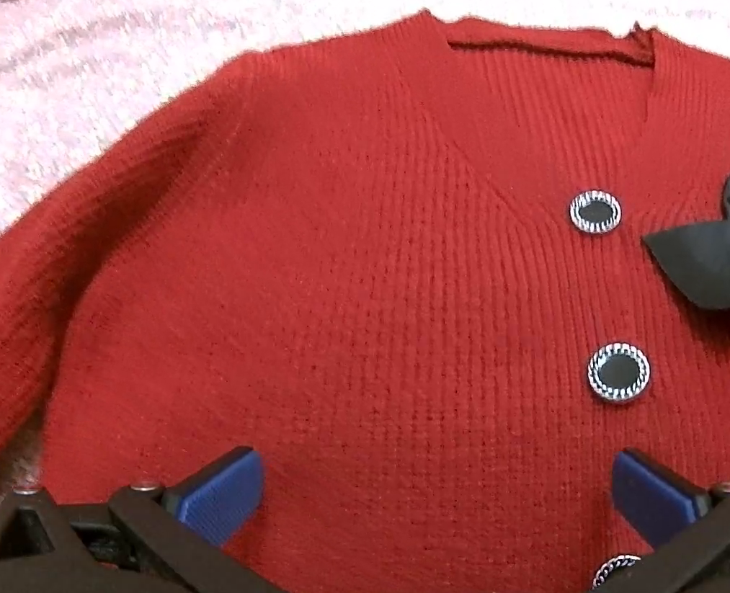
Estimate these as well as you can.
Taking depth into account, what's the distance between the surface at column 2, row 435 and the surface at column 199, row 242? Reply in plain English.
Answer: Straight-line distance, the surface at column 2, row 435 to the surface at column 199, row 242: 111 millimetres.
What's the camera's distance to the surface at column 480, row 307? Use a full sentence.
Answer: The distance between the lens and the surface at column 480, row 307 is 186 millimetres.
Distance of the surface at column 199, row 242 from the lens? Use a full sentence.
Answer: The z-distance from the camera to the surface at column 199, row 242 is 216 millimetres.
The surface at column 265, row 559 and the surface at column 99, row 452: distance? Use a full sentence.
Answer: The estimated distance from the surface at column 99, row 452 to the surface at column 265, row 559 is 69 millimetres.
